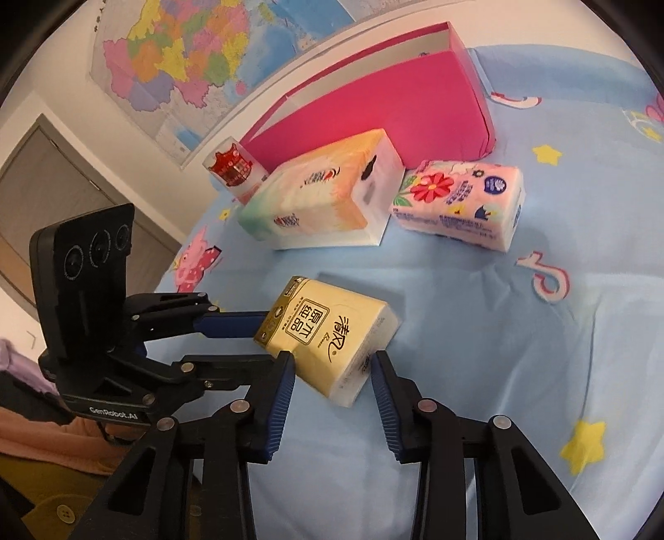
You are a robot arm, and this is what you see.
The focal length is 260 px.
the yellow-labelled packet_width:
5 centimeters.
the yellow-labelled packet camera depth:
13 centimeters.
